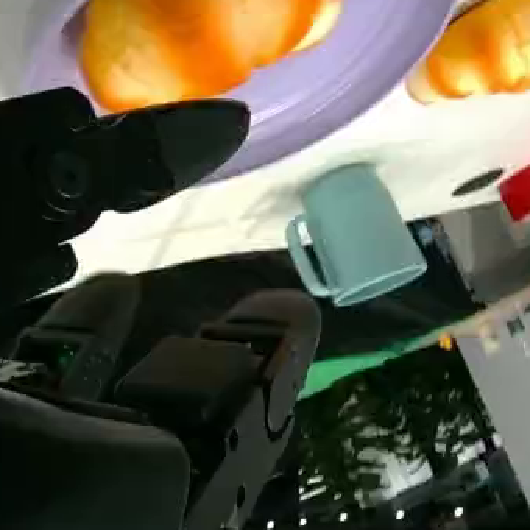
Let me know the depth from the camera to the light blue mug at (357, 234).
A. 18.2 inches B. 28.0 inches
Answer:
A.
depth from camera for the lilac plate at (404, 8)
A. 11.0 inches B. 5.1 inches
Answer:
A.
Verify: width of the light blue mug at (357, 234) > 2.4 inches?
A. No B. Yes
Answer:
B.
